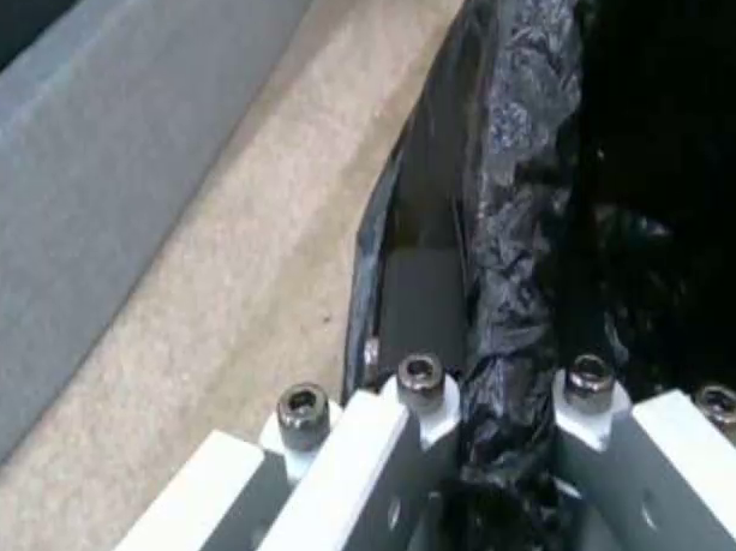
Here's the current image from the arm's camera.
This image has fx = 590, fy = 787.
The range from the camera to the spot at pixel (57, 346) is 53.3 centimeters.
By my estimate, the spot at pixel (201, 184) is 64.4 centimeters from the camera.
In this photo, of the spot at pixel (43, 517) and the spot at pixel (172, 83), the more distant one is the spot at pixel (172, 83).
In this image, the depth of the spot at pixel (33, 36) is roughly 47.9 centimeters.
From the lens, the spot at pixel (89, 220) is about 53.2 centimeters away.
